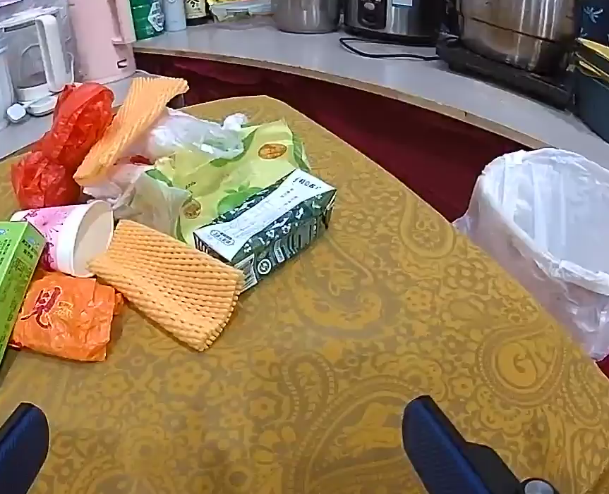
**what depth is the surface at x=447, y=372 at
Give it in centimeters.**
28.2 centimeters

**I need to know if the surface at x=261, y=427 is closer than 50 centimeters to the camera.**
yes

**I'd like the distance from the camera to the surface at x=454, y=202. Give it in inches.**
31.3 inches

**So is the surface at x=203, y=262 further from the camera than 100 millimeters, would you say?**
yes

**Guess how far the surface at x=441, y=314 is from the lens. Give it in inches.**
12.8 inches

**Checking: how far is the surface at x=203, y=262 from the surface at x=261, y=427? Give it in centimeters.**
12.4 centimeters

